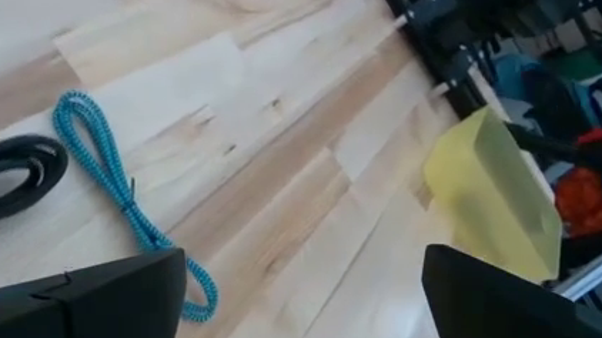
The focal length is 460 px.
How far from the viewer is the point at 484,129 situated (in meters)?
0.587

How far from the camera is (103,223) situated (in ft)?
0.841

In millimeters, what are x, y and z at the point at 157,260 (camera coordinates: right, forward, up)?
(-30, 92, -19)

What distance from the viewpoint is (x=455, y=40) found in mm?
645

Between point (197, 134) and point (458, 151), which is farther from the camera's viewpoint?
point (458, 151)

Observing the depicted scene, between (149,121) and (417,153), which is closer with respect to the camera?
(149,121)

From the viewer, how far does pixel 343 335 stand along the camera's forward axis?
0.362m

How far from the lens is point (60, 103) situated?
25.6 centimetres

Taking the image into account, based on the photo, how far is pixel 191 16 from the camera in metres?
0.371

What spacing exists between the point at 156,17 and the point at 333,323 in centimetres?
27.1

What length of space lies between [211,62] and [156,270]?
11.98 inches

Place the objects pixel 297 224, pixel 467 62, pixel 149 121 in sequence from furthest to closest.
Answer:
1. pixel 467 62
2. pixel 297 224
3. pixel 149 121

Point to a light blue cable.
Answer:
[120, 197]

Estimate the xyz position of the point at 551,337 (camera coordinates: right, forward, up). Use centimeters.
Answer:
(3.5, 6.7, -2.4)

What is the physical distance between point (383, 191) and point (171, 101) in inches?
9.54

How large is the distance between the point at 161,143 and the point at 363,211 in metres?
0.211

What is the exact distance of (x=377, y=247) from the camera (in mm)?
435

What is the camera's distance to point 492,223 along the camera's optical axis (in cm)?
53.0
